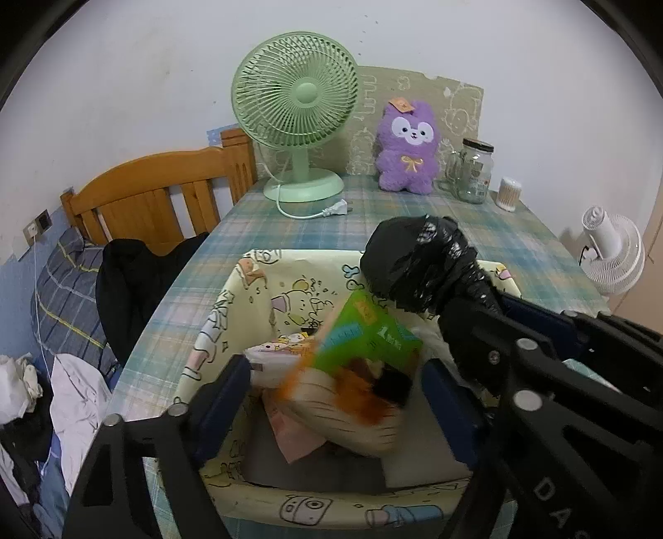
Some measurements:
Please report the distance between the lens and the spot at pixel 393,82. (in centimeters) 41.6 centimetres
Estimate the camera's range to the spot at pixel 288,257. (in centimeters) 16.8 centimetres
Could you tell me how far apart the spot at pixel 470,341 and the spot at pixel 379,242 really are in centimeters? 6.5 centimetres
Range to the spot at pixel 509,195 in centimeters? 45.3 centimetres
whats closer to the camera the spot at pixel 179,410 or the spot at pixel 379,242 the spot at pixel 179,410
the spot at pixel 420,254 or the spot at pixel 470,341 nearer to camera the spot at pixel 470,341
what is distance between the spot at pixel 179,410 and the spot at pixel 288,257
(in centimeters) 12.0 centimetres
